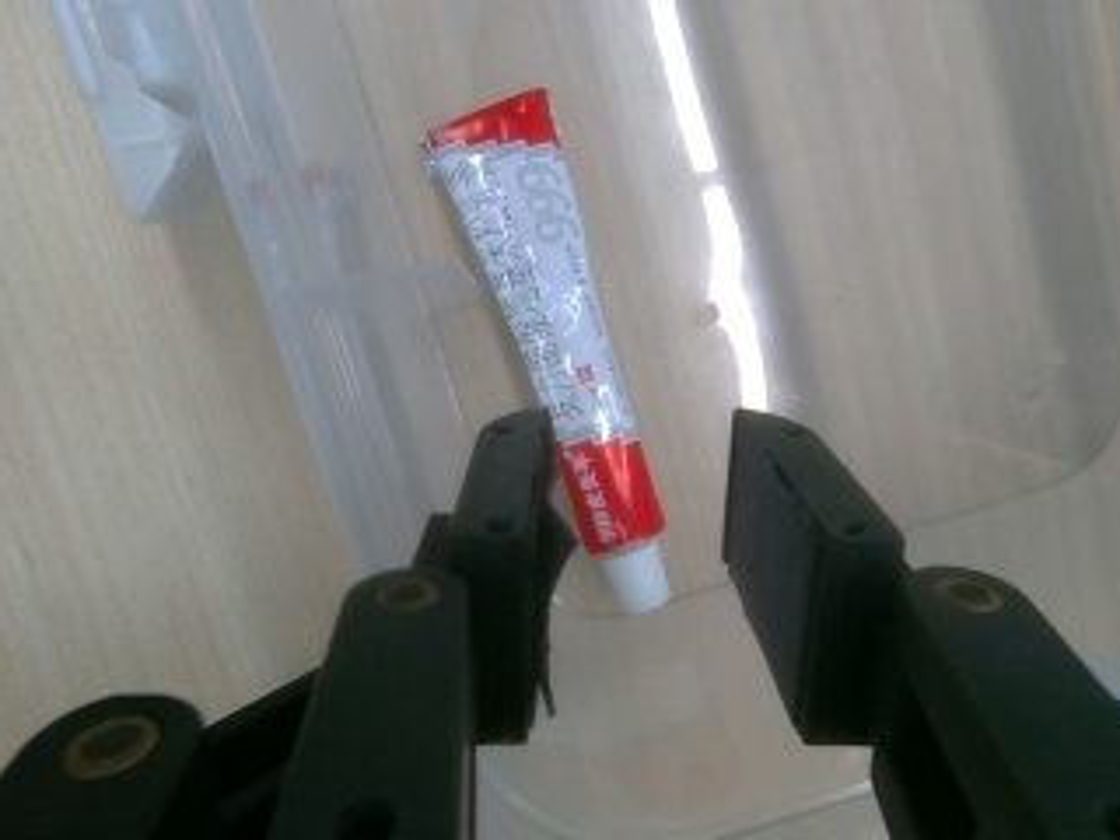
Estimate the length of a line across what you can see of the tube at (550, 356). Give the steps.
True size ≈ 12.5 cm
Endpoints: (482, 108), (619, 608)
Apparent size = √((619 − 482)² + (608 − 108)²) = 518 px
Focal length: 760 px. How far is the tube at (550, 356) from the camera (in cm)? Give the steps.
Distance = focal length × true size ÷ apparent size = 760 × 12.5 ÷ 518 = 18.3 cm
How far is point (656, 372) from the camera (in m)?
0.202
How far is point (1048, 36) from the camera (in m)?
0.194
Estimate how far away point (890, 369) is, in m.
0.205
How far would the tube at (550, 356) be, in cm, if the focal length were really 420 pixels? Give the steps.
Distance = focal length × true size ÷ apparent size = 420 × 12.5 ÷ 518 = 10.1 cm
